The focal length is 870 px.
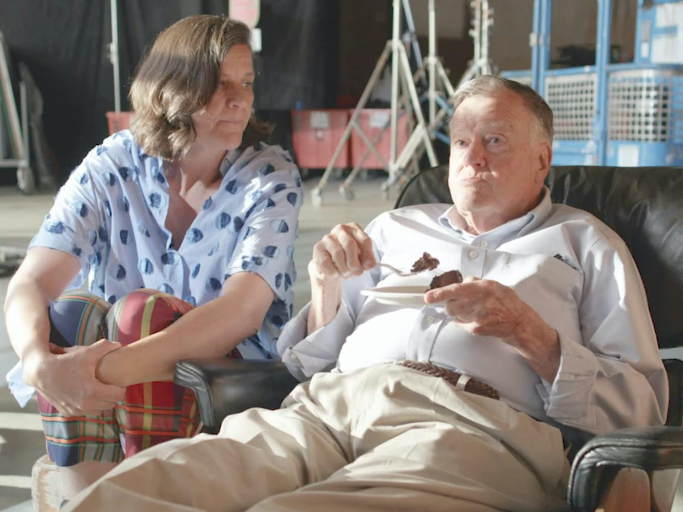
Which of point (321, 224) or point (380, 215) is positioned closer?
point (380, 215)

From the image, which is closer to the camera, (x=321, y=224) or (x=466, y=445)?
(x=466, y=445)

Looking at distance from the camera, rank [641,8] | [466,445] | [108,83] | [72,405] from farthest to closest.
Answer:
[108,83] > [641,8] > [72,405] > [466,445]

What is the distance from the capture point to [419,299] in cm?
118

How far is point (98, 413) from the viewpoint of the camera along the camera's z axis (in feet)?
4.94

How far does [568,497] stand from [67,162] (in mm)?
9532

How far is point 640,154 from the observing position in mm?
5362

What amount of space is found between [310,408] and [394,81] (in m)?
6.15

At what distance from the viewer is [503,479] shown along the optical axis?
4.01 ft

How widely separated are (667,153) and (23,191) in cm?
626

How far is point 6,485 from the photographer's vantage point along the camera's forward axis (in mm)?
2181

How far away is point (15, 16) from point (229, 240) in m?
8.45

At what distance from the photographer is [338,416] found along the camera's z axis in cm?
133

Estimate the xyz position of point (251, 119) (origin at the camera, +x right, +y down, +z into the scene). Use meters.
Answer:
(-0.20, -0.31, 1.96)

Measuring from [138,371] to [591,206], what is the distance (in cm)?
91

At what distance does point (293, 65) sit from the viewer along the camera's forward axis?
9.31 meters

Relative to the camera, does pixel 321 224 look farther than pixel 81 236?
Yes

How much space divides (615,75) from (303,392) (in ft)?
15.0

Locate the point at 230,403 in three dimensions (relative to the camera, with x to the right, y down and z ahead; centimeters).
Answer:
(-18, 24, 141)

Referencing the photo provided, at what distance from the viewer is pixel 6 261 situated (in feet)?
16.7

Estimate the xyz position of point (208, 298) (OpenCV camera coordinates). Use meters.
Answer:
(-0.28, 0.09, 1.81)

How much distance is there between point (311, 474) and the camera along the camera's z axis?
1.25 metres

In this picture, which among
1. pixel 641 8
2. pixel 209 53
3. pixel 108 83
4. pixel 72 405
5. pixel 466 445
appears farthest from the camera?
pixel 108 83
